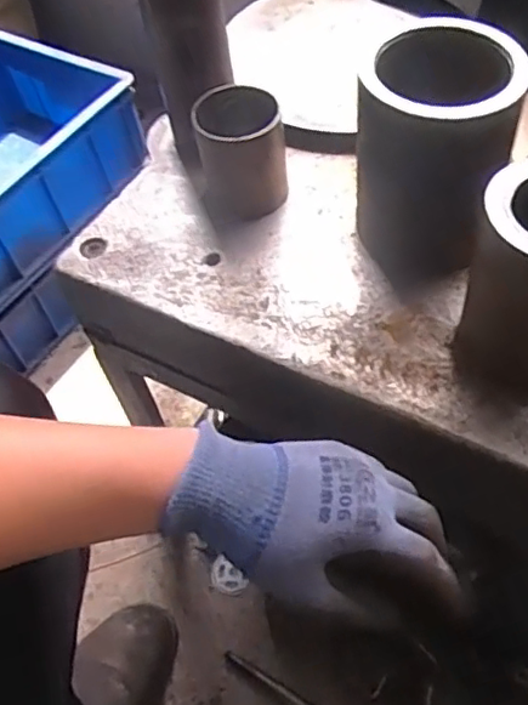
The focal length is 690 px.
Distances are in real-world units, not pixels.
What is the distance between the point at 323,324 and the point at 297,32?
0.380 m

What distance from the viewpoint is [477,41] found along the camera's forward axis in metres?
0.453

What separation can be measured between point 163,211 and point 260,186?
92mm

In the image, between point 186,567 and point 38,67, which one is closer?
point 186,567

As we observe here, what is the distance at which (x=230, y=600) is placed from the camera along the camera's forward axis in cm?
84.6

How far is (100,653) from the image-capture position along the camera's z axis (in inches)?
31.01

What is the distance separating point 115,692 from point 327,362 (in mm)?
467

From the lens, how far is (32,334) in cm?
115.7

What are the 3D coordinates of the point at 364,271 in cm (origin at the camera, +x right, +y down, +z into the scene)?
(8.0, -6.5, 53.7)

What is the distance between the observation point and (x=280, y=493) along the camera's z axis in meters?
0.393

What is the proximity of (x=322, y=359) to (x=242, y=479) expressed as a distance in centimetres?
13.4

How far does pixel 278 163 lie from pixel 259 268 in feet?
0.286

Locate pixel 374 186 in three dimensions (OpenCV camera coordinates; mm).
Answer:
(82, -124, 495)

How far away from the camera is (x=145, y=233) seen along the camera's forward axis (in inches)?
23.02

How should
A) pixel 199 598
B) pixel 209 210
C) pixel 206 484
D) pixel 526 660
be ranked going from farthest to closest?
1. pixel 199 598
2. pixel 526 660
3. pixel 209 210
4. pixel 206 484

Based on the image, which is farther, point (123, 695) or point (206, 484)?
point (123, 695)

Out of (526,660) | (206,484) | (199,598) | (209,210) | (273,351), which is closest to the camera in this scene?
(206,484)

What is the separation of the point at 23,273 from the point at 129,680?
528 mm

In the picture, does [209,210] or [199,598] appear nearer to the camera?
[209,210]

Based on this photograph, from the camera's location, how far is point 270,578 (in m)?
0.386

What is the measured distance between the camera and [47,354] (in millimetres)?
1078

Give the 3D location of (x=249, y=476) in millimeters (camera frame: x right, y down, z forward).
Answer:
(-7, 69, 395)

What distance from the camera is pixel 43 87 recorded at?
3.595 feet
